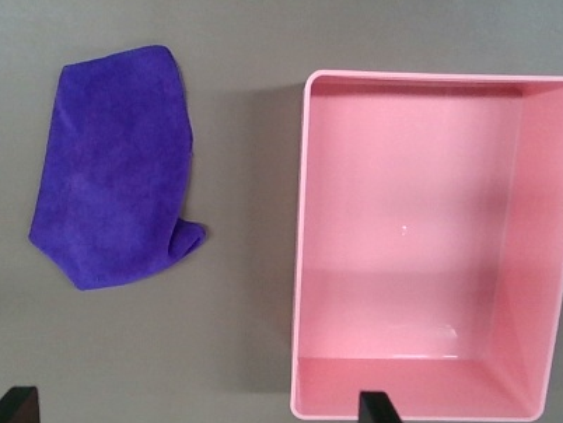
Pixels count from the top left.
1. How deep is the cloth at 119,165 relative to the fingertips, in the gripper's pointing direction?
Around 15.8in forward.
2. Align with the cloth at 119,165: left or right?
Left, that's it.
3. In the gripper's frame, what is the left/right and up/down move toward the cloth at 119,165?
Shift 4.3in left and 2.1in up.
